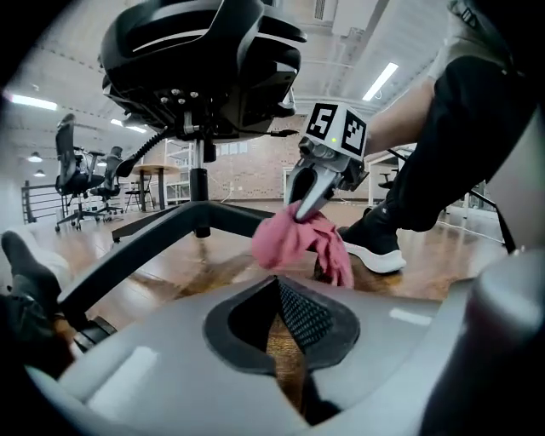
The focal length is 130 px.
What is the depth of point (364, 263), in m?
0.285
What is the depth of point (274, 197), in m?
3.362
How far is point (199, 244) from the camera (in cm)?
45.0
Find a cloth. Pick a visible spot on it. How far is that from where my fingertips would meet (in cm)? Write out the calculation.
Where the fingertips would meet: pixel (281, 273), depth ≈ 11.0 cm
Cloth: pixel (298, 238), depth ≈ 19.8 cm
Forward = object depth − fingertip depth = 19.8 − 11.0 = 8.8 cm
Right of the fingertips ≈ 3.2 cm
Down from the fingertips ≈ -1.5 cm
Total distance = √(forward² + right² + down²) = √(8.8² + 3.2² + (-1.5)²) = 9.5 cm
